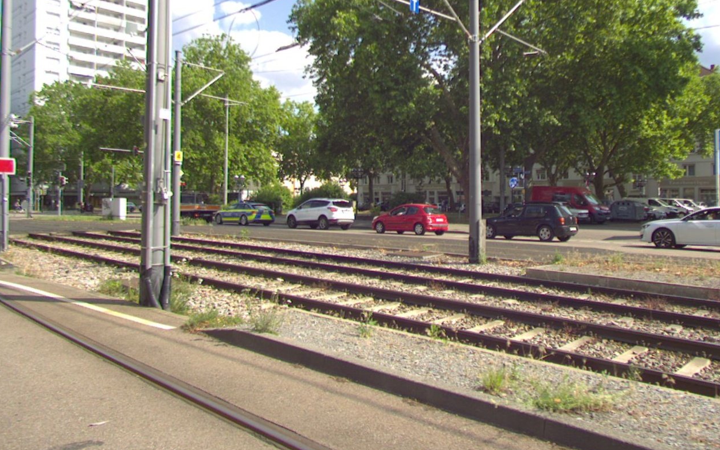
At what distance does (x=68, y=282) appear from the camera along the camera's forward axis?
1164 centimetres

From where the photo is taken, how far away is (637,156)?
2019 inches

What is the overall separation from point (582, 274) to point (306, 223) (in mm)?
21891

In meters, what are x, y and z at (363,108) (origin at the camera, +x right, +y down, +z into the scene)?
(0.25, -8.02, 39.89)

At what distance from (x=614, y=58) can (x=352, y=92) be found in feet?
56.5

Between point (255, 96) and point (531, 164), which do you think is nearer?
point (531, 164)

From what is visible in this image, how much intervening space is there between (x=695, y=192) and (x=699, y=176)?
2.14m

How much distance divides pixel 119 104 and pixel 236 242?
48.6 m

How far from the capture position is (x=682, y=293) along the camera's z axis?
386 inches

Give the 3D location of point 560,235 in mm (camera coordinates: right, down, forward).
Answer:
(7534, 399, 21195)

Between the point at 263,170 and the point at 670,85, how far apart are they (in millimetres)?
52178

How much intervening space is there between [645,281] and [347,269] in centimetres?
597

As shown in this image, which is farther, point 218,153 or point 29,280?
point 218,153

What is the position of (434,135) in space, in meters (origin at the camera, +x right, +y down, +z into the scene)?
(5.10, -5.91, 38.25)

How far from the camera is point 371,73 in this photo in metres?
31.5

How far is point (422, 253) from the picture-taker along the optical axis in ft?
52.0

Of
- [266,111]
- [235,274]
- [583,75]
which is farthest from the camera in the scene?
[266,111]

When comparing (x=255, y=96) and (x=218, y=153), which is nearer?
(x=218, y=153)

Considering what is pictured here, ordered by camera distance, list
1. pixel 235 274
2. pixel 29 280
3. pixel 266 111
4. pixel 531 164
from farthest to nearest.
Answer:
pixel 266 111
pixel 531 164
pixel 235 274
pixel 29 280

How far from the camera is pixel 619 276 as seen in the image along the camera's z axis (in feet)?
35.9

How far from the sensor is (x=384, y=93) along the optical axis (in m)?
31.3

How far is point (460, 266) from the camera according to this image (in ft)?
46.5

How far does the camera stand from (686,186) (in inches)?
2890
